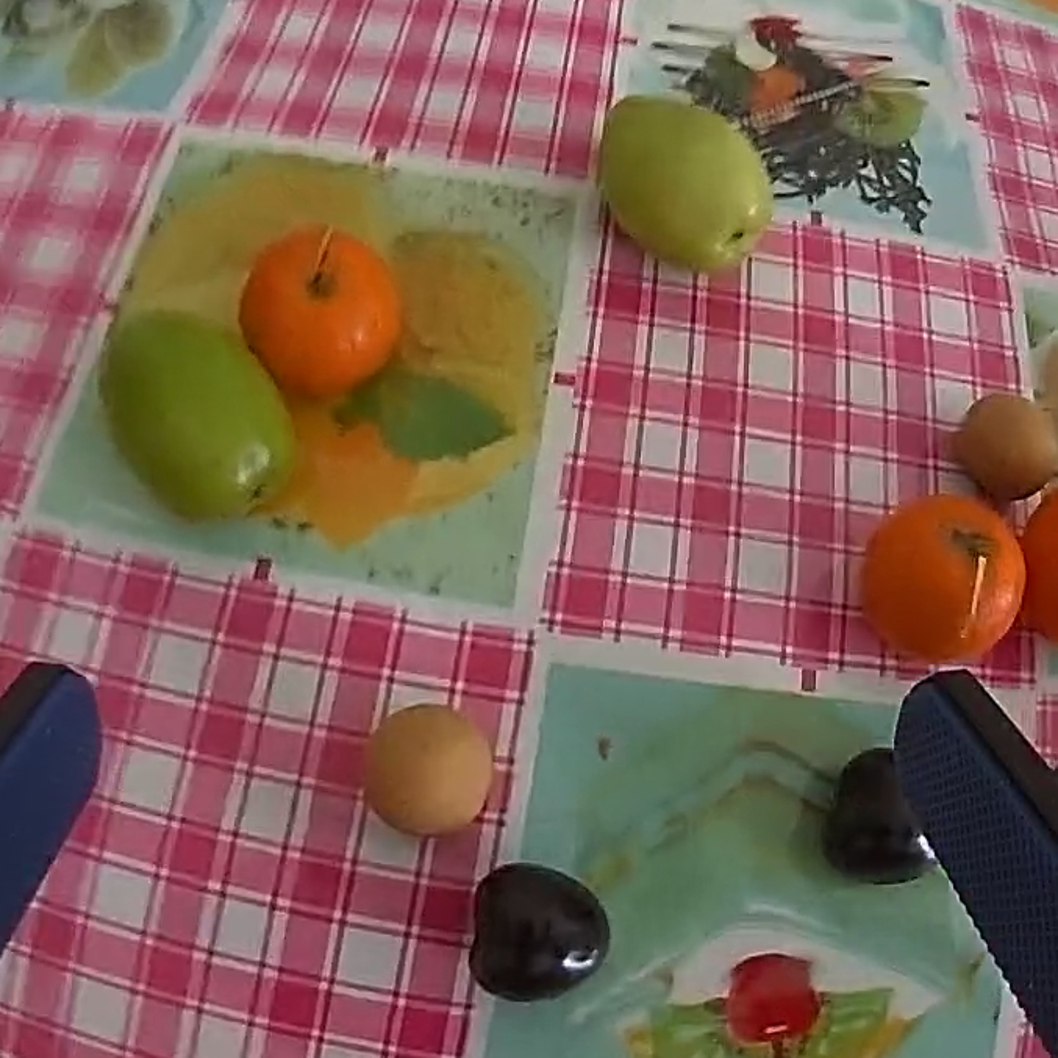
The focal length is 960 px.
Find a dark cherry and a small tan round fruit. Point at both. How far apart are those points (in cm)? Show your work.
Dark cherry: at (538, 921), depth ≈ 15.5 cm
Small tan round fruit: at (425, 780), depth ≈ 16.6 cm
Offset across the image ≈ 3.2 cm
Depth offset = 16.6 - 15.5 = 1.1 cm
Straight-line distance = √(offset across the image² + depth offset²) = √(3.2² + 1.1²) = 3.4 cm
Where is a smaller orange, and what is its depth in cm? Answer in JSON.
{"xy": [938, 583], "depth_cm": 17.9}
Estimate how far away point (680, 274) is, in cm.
24.6
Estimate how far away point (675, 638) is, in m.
0.200
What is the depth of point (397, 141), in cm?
26.3
